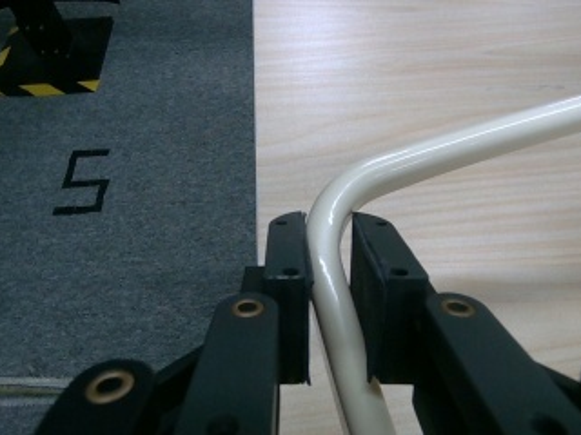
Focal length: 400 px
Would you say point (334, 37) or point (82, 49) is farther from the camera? point (82, 49)
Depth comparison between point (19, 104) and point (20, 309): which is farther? point (19, 104)
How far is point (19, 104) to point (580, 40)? around 52.7 inches
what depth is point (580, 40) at around 11.1 inches
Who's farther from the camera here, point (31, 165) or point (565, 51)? point (31, 165)
